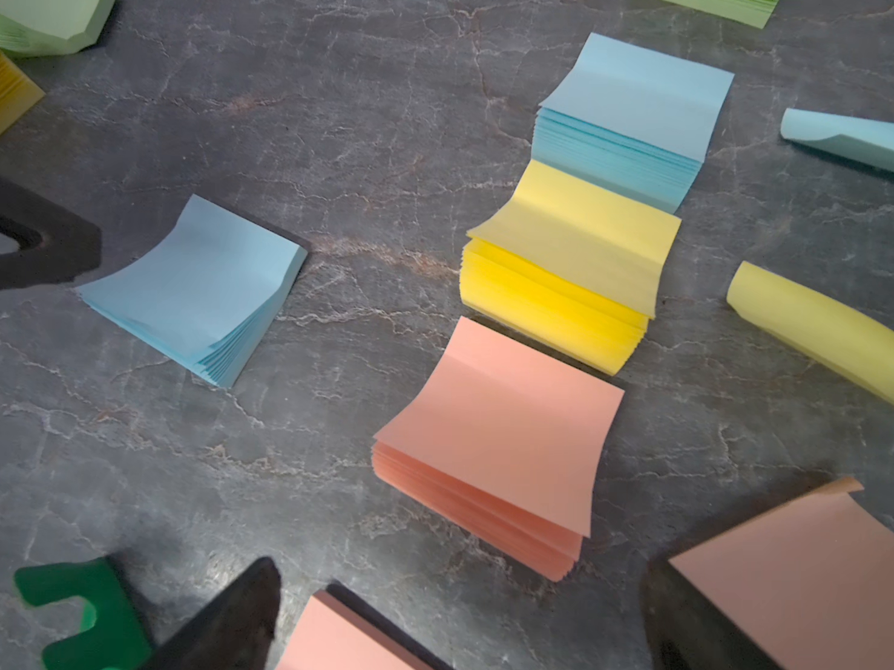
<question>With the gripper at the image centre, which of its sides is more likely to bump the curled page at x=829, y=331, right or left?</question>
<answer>Right.</answer>
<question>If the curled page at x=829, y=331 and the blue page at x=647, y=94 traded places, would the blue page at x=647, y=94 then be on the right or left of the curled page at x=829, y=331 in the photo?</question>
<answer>Right.</answer>
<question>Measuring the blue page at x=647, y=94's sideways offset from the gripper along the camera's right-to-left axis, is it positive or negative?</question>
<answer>Negative.</answer>
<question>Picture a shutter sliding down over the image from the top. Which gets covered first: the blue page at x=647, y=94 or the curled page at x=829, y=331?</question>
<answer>The blue page.</answer>
